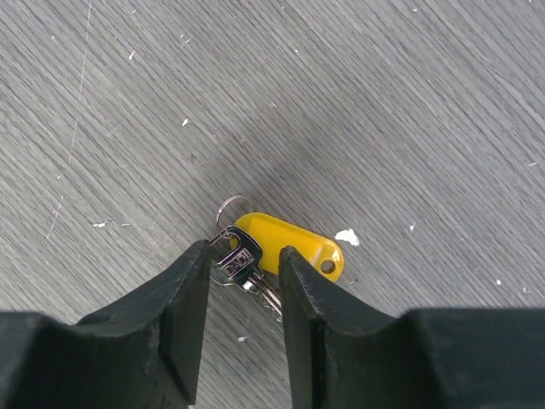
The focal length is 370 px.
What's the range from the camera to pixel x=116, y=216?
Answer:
Approx. 15.1cm
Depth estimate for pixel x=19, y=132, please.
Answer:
Approx. 14.7cm
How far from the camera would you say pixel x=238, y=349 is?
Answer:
Approx. 15.8cm
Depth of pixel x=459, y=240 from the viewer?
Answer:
Approx. 16.0cm
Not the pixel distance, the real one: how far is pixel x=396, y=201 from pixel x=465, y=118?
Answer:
Approx. 4.4cm
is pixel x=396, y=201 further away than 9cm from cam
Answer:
Yes
